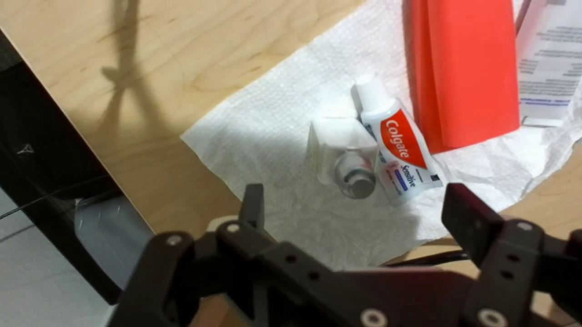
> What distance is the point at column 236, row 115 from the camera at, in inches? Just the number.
8.5
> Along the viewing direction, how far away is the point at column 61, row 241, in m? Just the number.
1.060
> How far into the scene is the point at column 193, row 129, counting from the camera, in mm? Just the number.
216
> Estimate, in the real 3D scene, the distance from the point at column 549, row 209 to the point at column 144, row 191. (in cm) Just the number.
30.4
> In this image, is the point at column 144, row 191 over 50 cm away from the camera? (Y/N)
N
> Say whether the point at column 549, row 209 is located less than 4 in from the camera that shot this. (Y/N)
N
